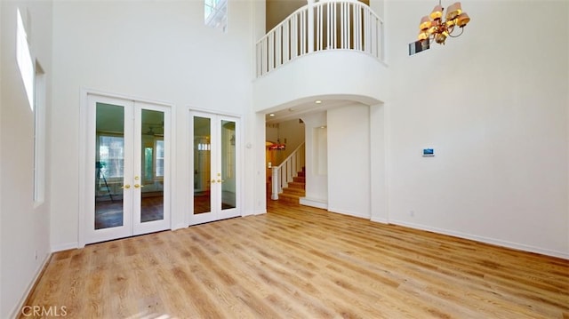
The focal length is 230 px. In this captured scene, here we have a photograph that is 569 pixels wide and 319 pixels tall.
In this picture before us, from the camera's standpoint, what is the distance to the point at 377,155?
5.19 meters

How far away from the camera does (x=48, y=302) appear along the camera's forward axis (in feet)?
7.29

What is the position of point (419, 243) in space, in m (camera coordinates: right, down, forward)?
(2.27, 1.42, 3.80)

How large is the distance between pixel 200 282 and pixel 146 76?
3.83 m

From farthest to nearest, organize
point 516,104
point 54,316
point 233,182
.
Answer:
point 233,182 → point 516,104 → point 54,316

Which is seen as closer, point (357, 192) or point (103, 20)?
point (103, 20)

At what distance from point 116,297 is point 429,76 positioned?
5.93 m

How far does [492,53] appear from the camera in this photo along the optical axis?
3.78 meters

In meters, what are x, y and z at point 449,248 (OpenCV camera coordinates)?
(2.65, 1.43, 3.62)

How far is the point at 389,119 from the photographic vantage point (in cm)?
505

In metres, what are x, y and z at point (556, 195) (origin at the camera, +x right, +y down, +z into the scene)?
(3.97, 0.52, 3.28)

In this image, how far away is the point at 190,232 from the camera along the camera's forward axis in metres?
4.44

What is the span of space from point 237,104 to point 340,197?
3.65 m

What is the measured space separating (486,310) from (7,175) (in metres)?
4.47

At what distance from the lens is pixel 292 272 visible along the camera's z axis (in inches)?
111

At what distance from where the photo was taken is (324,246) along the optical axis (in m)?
3.69

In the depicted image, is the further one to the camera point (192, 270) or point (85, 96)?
point (85, 96)

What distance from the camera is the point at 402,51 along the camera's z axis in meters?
4.84

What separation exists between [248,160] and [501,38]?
5.36 meters

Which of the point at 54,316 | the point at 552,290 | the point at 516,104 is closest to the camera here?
the point at 54,316

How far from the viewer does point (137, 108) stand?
4254 mm

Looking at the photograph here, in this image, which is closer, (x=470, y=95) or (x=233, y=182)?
(x=470, y=95)

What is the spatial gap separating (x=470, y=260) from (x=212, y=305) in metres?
3.44
